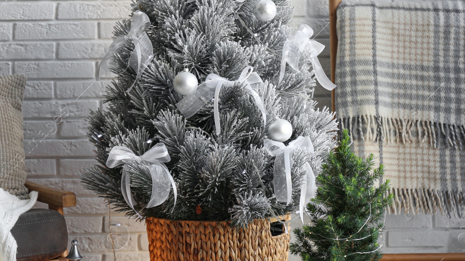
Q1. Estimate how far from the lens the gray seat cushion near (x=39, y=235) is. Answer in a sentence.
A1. The picture puts the gray seat cushion near (x=39, y=235) at a depth of 3.00 m.

